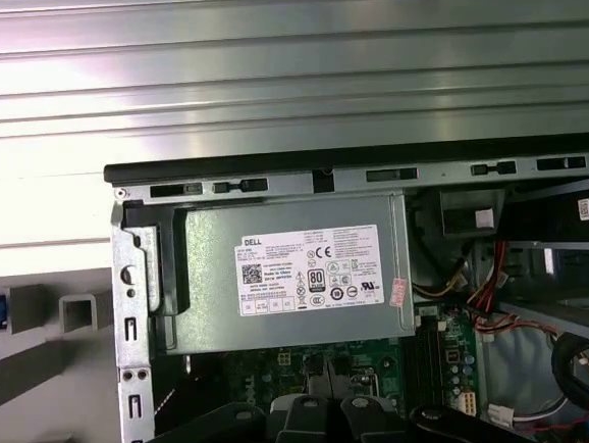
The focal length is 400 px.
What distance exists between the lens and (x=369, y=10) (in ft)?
1.261

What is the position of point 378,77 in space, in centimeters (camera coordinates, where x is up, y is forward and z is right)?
(13.7, 38.2, 8.0)

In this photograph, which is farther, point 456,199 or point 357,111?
point 357,111

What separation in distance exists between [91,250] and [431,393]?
332 mm

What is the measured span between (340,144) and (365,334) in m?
0.211

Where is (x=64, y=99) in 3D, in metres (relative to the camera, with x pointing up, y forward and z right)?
(0.115, 0.381, -0.217)

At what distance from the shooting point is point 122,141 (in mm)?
379

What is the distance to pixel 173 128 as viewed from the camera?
0.379m

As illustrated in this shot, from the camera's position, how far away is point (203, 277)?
215 mm

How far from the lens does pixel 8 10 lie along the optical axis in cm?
38.5

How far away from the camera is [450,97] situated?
0.381 m

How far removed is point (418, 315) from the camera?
0.335m

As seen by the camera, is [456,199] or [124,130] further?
[124,130]

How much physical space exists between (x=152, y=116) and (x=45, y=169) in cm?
11.1

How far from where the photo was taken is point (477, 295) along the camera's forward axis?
12.55 inches

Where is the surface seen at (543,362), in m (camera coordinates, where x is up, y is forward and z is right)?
(-0.131, 0.365, 0.231)

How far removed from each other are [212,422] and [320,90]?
0.331 metres

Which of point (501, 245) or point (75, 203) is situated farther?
point (75, 203)

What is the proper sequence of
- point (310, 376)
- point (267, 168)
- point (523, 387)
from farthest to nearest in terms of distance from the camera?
point (523, 387) → point (267, 168) → point (310, 376)

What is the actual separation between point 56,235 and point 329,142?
0.268 metres

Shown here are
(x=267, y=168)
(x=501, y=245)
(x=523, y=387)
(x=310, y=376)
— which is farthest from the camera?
(x=523, y=387)

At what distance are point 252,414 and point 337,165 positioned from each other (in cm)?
13.2

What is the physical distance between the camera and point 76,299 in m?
0.329
